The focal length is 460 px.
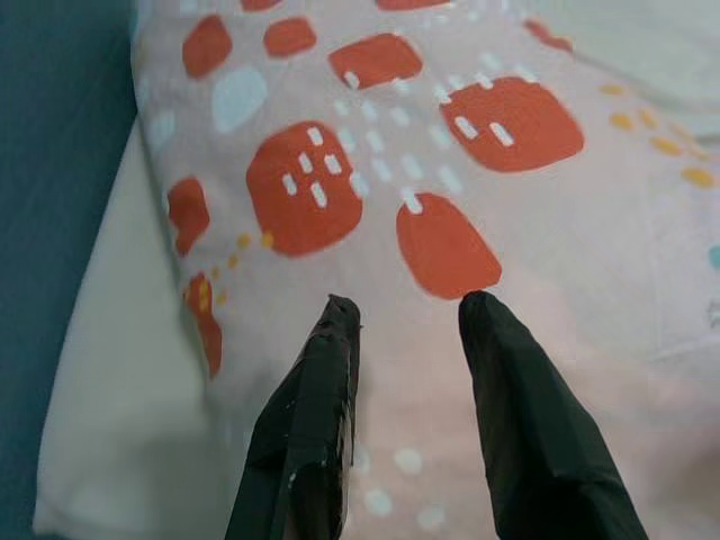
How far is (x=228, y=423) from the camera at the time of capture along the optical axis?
0.214m

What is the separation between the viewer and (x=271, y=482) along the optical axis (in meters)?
0.063

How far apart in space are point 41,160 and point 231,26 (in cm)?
18.3

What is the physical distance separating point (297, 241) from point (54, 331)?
0.258 metres

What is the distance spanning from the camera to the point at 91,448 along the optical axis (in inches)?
12.16

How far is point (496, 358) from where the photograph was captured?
83 millimetres

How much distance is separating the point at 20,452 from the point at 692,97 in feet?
2.045

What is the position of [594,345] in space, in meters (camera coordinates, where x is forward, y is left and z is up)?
(0.176, -0.090, -0.030)

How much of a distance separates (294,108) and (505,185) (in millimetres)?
124

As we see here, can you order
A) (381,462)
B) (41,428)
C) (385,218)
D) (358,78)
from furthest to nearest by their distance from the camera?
(41,428)
(358,78)
(385,218)
(381,462)

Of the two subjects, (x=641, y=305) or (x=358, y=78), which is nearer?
(x=641, y=305)

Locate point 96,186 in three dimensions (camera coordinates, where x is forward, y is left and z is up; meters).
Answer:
(0.397, 0.232, 0.071)

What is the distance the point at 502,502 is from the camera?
0.251ft

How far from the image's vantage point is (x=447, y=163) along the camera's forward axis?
0.702 feet

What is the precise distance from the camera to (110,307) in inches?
13.95

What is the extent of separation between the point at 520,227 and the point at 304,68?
0.522 feet

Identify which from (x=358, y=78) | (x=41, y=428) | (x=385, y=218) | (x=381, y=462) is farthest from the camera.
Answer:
(x=41, y=428)

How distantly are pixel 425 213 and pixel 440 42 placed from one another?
115mm

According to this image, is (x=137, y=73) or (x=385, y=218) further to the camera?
(x=137, y=73)

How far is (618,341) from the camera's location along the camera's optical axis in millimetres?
176

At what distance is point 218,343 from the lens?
0.745ft

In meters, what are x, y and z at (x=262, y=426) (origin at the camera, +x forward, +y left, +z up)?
(0.071, 0.016, -0.025)

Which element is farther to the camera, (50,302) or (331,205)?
(50,302)
